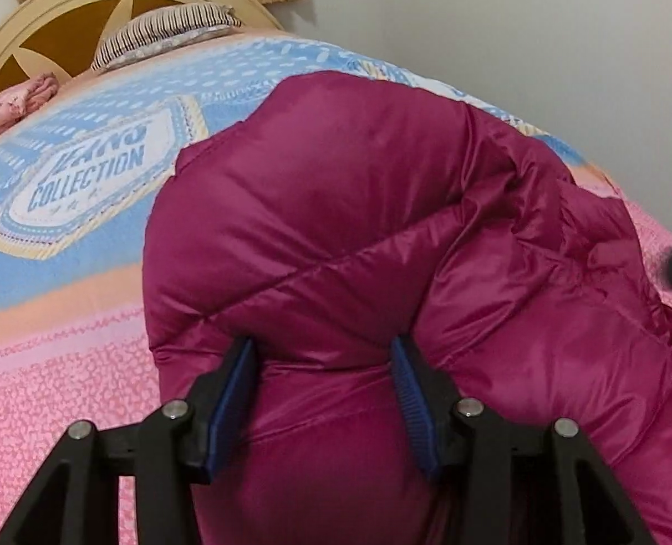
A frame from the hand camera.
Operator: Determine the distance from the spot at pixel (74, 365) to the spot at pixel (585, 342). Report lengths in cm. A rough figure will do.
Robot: 27 centimetres
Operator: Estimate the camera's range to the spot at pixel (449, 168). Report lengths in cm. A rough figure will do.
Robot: 13 centimetres
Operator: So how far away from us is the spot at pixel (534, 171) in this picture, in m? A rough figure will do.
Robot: 0.15 metres
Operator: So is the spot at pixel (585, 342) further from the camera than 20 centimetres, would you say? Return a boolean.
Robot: false
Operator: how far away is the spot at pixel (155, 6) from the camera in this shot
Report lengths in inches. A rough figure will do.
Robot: 39 inches
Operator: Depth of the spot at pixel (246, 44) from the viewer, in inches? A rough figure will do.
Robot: 31 inches
